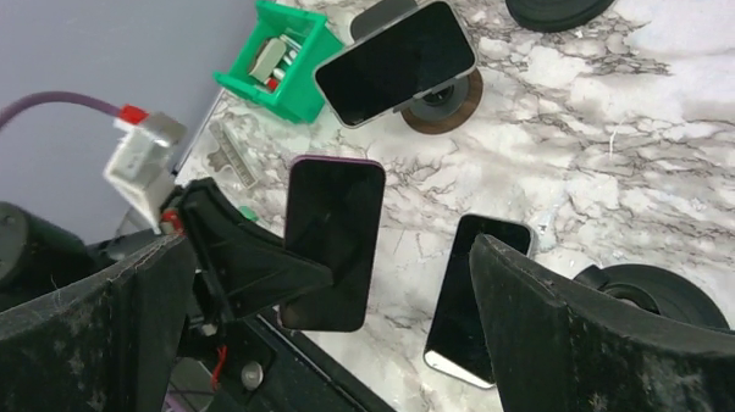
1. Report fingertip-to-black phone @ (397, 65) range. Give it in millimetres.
332 mm
